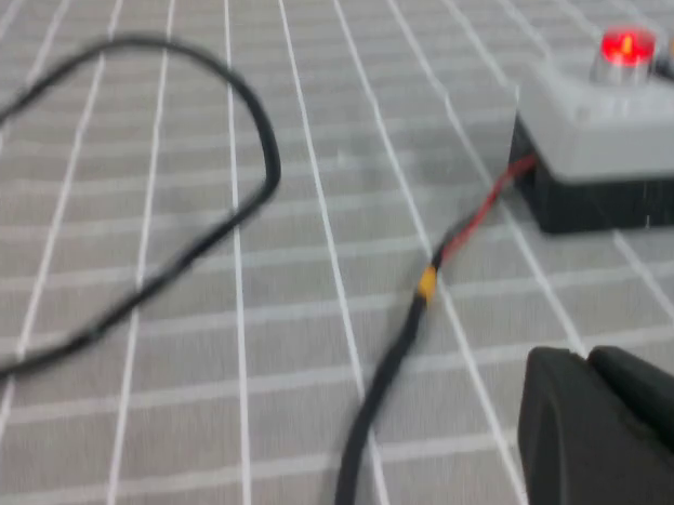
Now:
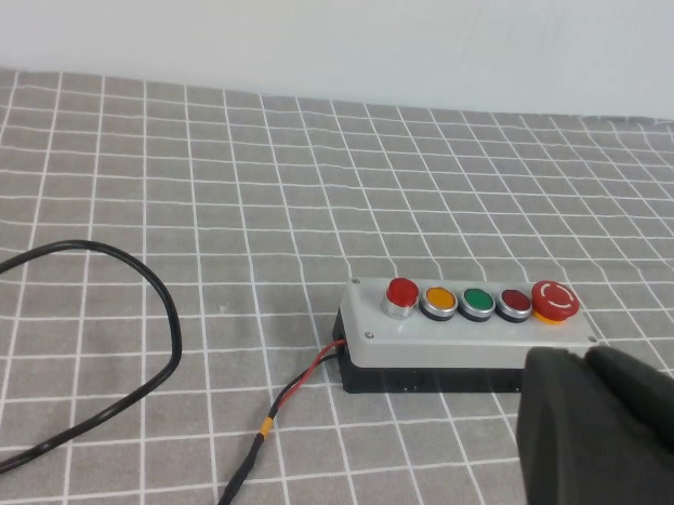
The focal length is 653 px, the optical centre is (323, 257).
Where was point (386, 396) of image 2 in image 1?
[616, 234]
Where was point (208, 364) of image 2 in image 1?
[328, 223]
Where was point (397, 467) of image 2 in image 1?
[662, 330]
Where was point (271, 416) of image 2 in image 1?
[432, 269]
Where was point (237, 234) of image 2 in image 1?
[351, 76]
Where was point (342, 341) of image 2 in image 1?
[529, 159]
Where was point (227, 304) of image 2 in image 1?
[347, 148]
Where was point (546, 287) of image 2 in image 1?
out of view
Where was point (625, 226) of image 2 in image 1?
out of view
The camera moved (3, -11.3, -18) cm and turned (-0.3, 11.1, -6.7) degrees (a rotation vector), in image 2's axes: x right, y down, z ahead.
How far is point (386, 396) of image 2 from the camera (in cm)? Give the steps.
Match in image 1: (616, 234)
Lens distortion: small
With the camera's turn undone = (616, 234) rotated by (0.3, -11.1, 6.7) degrees = (476, 257)
Disparity in y = 257 - 396 = -139 px
Pixels from centre = 257 - 257 = 0 px
Depth = (focal length × move down - pixels from centre × move ahead) / disparity = (653 × (-11.3) - 0 × (-18)) / (-139) = (-7378.9 - 0) / (-139) = -7378.9 / (-139) = 53.1 cm
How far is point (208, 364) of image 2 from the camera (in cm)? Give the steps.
Match in image 1: (328, 223)
Lens distortion: small
With the camera's turn undone = (328, 223) rotated by (0.3, -11.1, 6.7) degrees = (205, 212)
Disparity in y = 212 - 364 = -152 px
Pixels from centre = 212 - 257 = -45 px
Depth = (focal length × move down - pixels from centre × move ahead) / disparity = (653 × (-11.3) - (-45) × (-18)) / (-152) = (-7378.9 - 810) / (-152) = -8188.9 / (-152) = 53.9 cm
